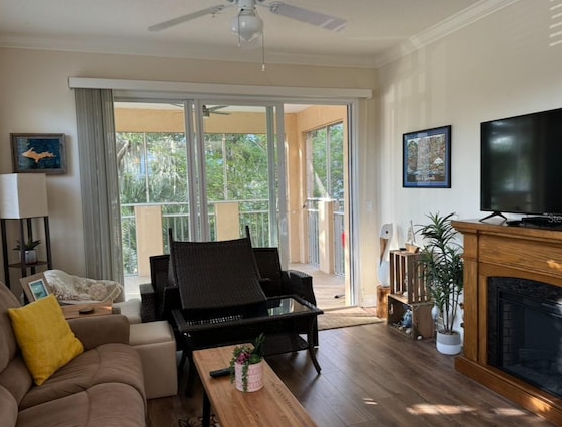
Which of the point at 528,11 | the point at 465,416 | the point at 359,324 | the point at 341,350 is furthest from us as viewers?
the point at 359,324

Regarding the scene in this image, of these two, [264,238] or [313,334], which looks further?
[264,238]

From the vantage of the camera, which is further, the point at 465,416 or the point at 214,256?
the point at 214,256

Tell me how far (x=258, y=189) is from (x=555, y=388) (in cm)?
309

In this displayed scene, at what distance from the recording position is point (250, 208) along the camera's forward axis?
475cm

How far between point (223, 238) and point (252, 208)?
0.44 metres

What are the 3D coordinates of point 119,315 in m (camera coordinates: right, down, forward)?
(-1.04, 0.65, 2.86)

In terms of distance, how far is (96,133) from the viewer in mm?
4049

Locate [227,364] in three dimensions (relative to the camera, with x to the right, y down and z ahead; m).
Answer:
(-0.30, 0.84, 2.48)

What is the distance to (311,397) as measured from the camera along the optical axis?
2.95 metres

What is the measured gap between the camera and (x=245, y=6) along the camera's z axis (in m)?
2.43

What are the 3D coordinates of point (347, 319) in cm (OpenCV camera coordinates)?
(68, 109, 463)

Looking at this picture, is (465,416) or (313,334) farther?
(313,334)

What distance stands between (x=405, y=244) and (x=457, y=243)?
2.34 feet

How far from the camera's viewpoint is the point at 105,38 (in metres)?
4.00

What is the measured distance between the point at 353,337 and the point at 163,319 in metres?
1.71

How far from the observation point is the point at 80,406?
1.97m

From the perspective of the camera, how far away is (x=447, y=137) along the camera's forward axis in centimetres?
396

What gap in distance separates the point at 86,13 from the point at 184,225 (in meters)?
2.04

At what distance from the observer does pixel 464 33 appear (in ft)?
12.3

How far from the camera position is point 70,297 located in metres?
3.40

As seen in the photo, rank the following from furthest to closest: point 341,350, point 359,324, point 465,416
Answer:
1. point 359,324
2. point 341,350
3. point 465,416

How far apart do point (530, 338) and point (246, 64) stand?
11.3 feet
